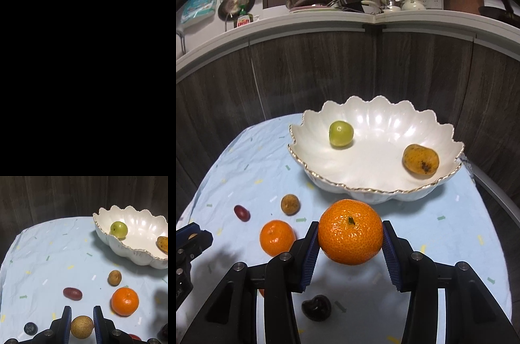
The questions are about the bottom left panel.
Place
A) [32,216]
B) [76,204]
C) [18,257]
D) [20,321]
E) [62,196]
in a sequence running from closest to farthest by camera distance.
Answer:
[20,321] < [18,257] < [32,216] < [62,196] < [76,204]

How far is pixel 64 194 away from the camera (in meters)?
0.49

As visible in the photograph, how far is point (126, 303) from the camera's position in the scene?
0.539 ft

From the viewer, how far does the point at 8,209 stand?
1.211 ft

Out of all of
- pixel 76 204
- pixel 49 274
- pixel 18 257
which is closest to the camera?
pixel 49 274

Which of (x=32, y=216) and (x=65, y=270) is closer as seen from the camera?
(x=65, y=270)

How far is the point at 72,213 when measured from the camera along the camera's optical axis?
0.58m

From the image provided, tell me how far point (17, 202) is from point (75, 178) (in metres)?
0.27

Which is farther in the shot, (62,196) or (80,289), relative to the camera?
(62,196)

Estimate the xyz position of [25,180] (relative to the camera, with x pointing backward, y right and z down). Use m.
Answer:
(-0.349, -0.210, -0.305)

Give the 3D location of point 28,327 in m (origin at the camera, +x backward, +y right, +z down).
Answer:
(-0.149, -0.083, 0.098)

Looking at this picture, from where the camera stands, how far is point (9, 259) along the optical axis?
0.27 meters

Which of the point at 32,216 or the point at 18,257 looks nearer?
the point at 18,257

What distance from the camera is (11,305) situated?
185 mm

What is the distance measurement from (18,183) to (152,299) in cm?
53.0

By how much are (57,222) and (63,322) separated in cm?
40.4

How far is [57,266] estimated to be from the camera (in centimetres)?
26.3

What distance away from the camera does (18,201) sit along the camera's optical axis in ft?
1.25

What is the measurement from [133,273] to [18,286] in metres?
0.24

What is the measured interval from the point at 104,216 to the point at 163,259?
0.23 meters

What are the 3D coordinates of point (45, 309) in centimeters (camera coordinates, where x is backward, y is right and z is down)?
(-18.6, -6.4, 8.0)

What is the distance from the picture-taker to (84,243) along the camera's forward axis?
32.8 centimetres
